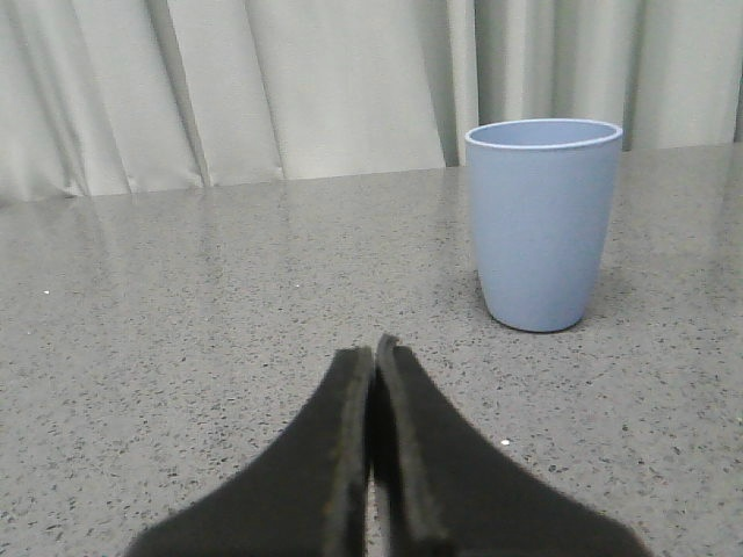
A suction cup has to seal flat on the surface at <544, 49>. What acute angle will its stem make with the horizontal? 1°
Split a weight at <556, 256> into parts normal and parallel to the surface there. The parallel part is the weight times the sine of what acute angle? 82°
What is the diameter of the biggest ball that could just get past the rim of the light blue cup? 7.5 centimetres
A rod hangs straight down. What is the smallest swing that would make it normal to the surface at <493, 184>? 85°
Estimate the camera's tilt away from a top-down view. 66°
